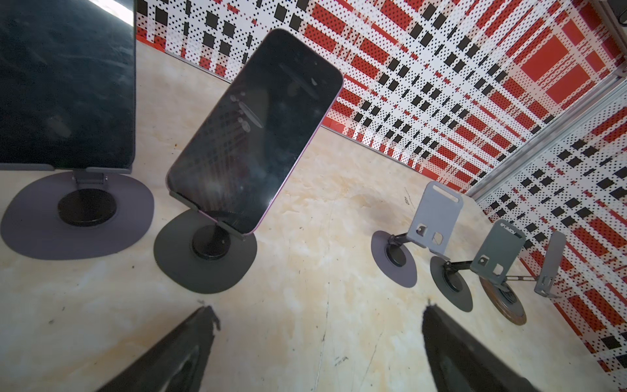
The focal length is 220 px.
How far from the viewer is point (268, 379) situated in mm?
167

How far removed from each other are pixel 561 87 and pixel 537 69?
0.335 feet

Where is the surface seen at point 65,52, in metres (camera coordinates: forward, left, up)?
(0.122, 0.140, 0.073)

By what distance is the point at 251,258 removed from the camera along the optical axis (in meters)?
0.221

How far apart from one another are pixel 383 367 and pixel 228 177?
0.220 metres

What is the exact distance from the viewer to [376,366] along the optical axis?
0.698 feet

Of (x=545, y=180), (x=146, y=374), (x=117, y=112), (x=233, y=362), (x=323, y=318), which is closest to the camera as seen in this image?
(x=146, y=374)

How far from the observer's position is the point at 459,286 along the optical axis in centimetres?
35.5

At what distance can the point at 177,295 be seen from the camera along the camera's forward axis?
0.172 metres

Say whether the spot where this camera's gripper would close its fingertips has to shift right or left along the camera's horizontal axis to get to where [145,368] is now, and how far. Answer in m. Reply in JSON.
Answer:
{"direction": "left", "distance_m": 0.047}

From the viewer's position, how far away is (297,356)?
0.186 metres

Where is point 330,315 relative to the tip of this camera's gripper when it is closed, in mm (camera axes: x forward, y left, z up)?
(129, -13, -63)

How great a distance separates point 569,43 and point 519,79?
97mm

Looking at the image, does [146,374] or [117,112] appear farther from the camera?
[117,112]

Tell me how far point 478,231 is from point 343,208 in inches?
16.82

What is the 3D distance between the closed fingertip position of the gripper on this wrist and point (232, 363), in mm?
113

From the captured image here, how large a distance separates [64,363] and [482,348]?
0.210 meters

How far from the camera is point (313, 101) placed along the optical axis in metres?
0.177

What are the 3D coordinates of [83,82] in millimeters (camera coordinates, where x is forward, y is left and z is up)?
(129, 137, 61)

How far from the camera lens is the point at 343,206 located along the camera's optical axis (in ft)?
1.157

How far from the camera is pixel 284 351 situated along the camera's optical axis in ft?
0.601

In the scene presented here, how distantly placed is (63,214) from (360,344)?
0.886 feet

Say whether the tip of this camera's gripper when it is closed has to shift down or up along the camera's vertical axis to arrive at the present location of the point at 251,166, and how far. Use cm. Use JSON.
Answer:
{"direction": "up", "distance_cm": 7.0}

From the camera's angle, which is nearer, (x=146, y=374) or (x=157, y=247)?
(x=146, y=374)

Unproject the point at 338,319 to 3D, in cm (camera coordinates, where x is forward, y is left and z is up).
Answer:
(22.4, -2.1, -11.9)

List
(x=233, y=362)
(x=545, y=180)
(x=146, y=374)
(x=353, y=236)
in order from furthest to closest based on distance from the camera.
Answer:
(x=545, y=180) > (x=353, y=236) > (x=233, y=362) > (x=146, y=374)

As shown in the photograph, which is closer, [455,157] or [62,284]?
[62,284]
